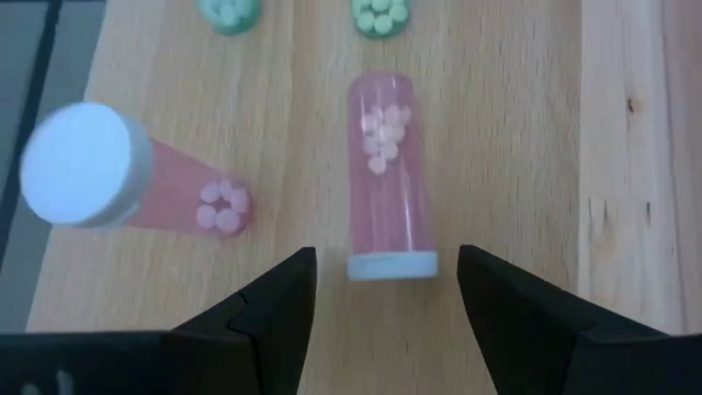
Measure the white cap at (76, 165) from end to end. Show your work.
True size ~ 2.6 cm
Opposite edges: (21, 165), (151, 165)
Size in pixels = 151 - 21 = 130 px
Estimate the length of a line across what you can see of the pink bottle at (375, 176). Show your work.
True size ~ 2.5 cm
Opposite edges: (350, 176), (421, 176)
Size in pixels = 421 - 350 = 71 px
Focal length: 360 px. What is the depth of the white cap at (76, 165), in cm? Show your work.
Distance from the camera = focal length * true size / size in pixels = 360 * 2.6 / 130 = 7.2 cm
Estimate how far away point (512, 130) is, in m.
0.119
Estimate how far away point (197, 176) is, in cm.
10.7
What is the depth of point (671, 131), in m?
0.246
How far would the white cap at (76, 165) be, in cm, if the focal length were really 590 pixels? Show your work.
Distance from the camera = focal length * true size / size in pixels = 590 * 2.6 / 130 = 11.8 cm
